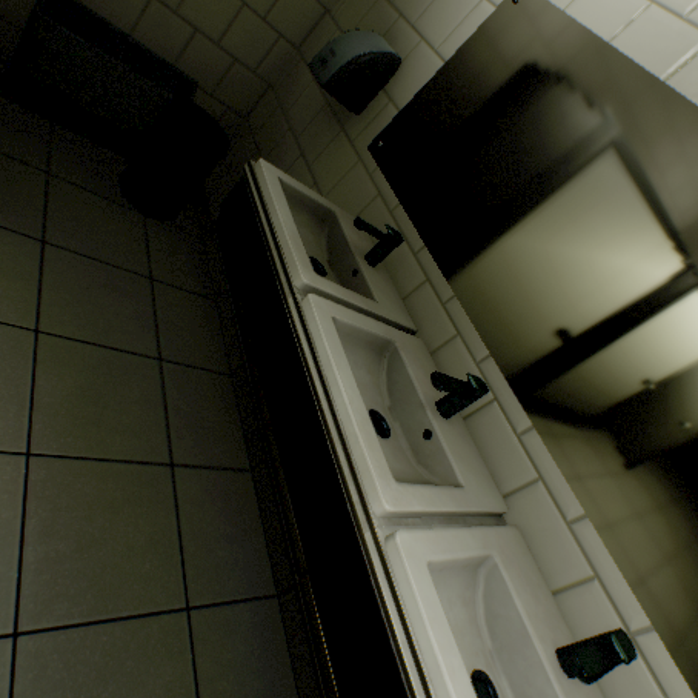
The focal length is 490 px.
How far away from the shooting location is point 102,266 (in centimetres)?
220

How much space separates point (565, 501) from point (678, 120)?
1.05 metres

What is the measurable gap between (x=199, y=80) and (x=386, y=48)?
3.84ft

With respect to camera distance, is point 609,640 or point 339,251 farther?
point 339,251

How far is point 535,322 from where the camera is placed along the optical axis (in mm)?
1475

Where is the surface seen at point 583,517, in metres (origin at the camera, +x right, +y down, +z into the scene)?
(0.58, 0.42, 1.29)

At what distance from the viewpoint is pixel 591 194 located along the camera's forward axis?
145cm

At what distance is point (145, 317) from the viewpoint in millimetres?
2209

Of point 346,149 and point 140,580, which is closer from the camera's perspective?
point 140,580

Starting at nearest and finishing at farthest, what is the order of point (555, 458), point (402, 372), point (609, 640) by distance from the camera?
1. point (609, 640)
2. point (555, 458)
3. point (402, 372)

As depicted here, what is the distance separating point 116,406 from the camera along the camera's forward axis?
1.83m

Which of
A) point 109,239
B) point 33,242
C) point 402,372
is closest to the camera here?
point 402,372

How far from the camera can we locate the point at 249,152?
111 inches

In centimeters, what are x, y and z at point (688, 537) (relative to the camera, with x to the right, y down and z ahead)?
(74, 41, 115)

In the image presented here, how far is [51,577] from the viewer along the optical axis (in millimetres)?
1372

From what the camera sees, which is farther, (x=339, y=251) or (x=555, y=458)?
(x=339, y=251)

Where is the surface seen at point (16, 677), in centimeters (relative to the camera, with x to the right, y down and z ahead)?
(-82, 80, 120)

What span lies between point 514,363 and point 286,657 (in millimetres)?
1285

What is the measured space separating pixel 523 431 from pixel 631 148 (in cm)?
85

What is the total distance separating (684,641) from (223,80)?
3018 mm

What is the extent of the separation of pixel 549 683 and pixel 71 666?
3.85ft

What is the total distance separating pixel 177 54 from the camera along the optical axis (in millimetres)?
2503

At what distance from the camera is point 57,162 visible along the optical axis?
2387 mm
